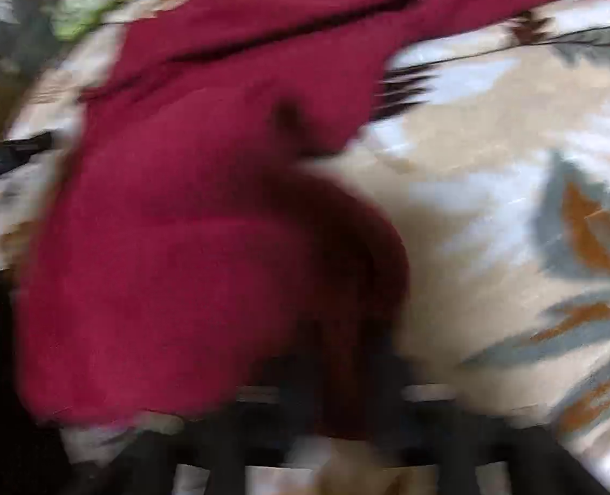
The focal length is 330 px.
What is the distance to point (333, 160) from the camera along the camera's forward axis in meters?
0.16

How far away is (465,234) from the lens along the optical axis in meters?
0.12

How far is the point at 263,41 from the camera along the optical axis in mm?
206

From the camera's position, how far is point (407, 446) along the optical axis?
61mm

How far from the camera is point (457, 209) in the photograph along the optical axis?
126 mm

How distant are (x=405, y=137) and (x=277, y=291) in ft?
0.31

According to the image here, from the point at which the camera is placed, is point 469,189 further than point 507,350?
Yes

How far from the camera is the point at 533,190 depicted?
4.49 inches

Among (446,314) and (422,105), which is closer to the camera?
(446,314)

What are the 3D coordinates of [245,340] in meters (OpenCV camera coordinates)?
(-0.023, 0.035, 0.121)

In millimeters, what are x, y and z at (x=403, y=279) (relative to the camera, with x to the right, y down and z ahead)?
(36, 12, 119)

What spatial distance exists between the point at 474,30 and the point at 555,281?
0.16 metres

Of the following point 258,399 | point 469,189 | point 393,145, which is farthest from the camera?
point 393,145

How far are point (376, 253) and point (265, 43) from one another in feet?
0.60

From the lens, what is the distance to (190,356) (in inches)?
4.88

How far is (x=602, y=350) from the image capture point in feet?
0.27

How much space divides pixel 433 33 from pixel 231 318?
19.7 centimetres

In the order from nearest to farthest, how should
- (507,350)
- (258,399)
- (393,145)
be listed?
(258,399) → (507,350) → (393,145)

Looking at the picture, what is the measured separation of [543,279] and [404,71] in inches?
5.23

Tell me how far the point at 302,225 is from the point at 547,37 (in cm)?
19.2

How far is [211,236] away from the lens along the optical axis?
13.3cm

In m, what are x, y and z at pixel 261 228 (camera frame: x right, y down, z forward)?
(-0.017, -0.007, 0.131)
